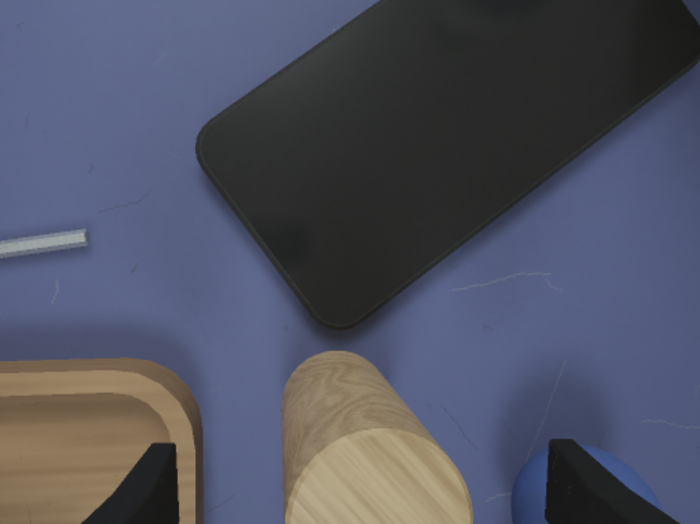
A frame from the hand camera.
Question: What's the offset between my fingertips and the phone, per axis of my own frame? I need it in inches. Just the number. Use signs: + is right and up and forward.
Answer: (+1.3, +3.5, +2.3)

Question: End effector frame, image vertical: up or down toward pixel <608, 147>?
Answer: up

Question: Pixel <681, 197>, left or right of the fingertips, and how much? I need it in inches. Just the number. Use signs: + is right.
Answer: +4.5

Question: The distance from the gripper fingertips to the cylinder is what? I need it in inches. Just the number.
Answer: 0.8

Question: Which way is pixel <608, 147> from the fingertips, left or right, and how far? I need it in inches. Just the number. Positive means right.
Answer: +3.5

